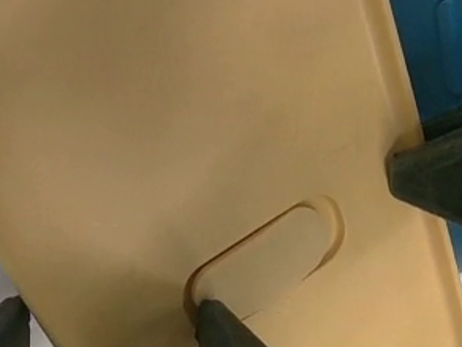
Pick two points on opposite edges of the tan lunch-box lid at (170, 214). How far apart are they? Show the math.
Physical size ≈ 10.2 cm
Endpoints: (29, 304), (405, 67)
Apparent size = √((405 - 29)² + (304 - 67)²) = 444 px
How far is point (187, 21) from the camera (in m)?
0.126
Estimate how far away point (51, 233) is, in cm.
13.0
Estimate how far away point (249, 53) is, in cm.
13.3
